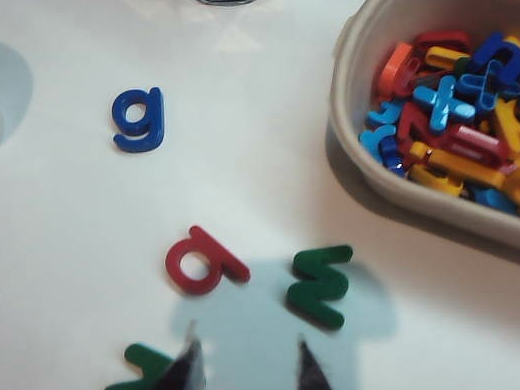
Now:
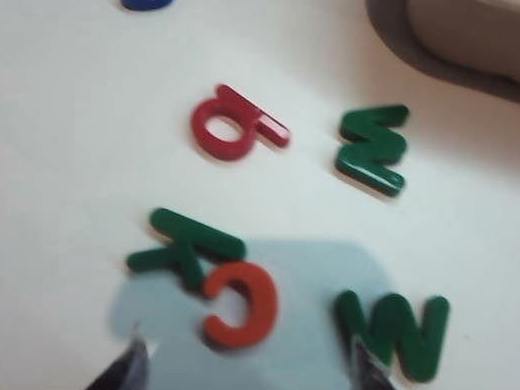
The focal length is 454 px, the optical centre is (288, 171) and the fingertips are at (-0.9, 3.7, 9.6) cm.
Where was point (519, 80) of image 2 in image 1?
[448, 222]
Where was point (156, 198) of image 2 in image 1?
[132, 333]
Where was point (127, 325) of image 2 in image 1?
out of view
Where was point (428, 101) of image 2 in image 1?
[371, 236]
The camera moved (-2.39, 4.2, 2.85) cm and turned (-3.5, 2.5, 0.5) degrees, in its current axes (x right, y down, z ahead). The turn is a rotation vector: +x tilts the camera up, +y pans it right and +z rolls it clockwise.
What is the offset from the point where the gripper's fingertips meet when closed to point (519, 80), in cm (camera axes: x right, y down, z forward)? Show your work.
Match in image 1: (448, 222)
Lens distortion: small
Without the rotation = (448, 222) rotated by (3.5, -2.5, -0.5) degrees = (426, 192)
Shift in y = 192 - 80 = 112 px
Pixels from centre = 192 - 171 = 21 px
Depth = (focal length × move down - pixels from centre × move ahead) / shift = (454 × 4.2 - 21 × 2.85) / 112 = (1906.8 - 59.85) / 112 = 1846.95 / 112 = 16.5 cm
Right of the camera = (x - centre x) × depth / focal length = (519 - 288) × 16.5 / 454 = 8.4 cm
Down from the camera = (y - centre y) × depth / focal length = (80 - 171) × 16.5 / 454 = -3.3 cm
Offset = (right, down, depth) - fingertips = (8.4, -3.3, 16.5) - (-0.9, 3.7, 9.6) = (9.3, -7.0, 6.9) cm
Would the fingertips close on that exact spot? no
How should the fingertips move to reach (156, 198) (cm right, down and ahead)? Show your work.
Match in image 1: (132, 333)
Lens distortion: small
Without the rotation = (132, 333) rotated by (3.5, -2.5, -0.5) degrees = (114, 306)
Shift in y = 306 - 198 = 108 px
Pixels from centre = 306 - 171 = 135 px
Depth = (focal length × move down - pixels from centre × move ahead) / shift = (454 × 4.2 - 135 × 2.85) / 108 = (1906.8 - 384.75) / 108 = 1522.05 / 108 = 14.1 cm
Right of the camera = (x - centre x) × depth / focal length = (156 - 288) × 14.1 / 454 = -4.1 cm
Down from the camera = (y - centre y) × depth / focal length = (198 - 171) × 14.1 / 454 = 0.8 cm
Offset = (right, down, depth) - fingertips = (-4.1, 0.8, 14.1) - (-0.9, 3.7, 9.6) = (-3.2, -2.9, 4.5) cm
Would the fingertips close on that exact spot? no
